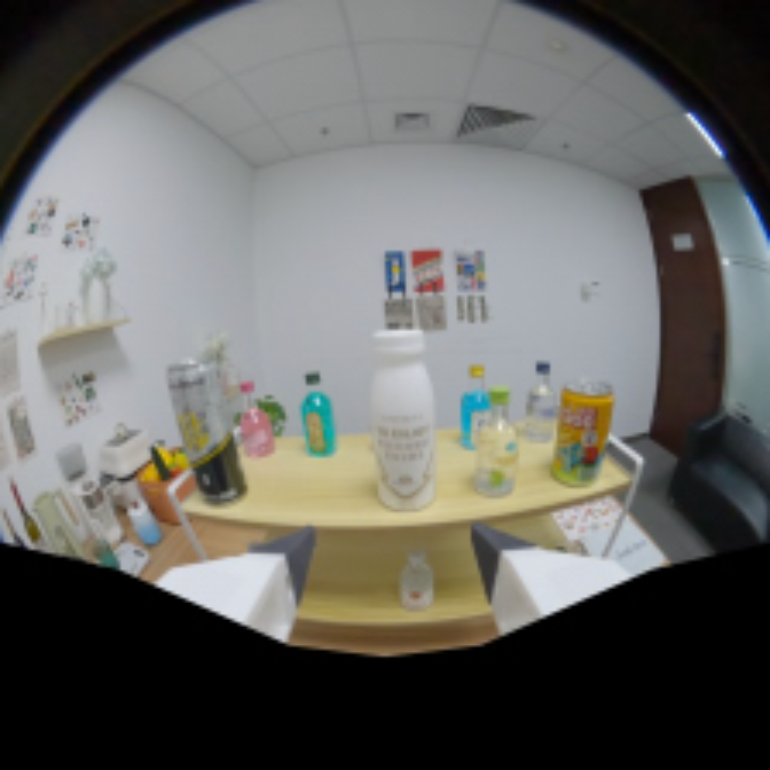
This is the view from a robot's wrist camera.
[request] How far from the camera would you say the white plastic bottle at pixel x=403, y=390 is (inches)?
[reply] 9in.
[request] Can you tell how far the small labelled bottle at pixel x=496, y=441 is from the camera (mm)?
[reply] 237mm.
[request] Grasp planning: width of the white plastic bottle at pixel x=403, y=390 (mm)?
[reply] 48mm.
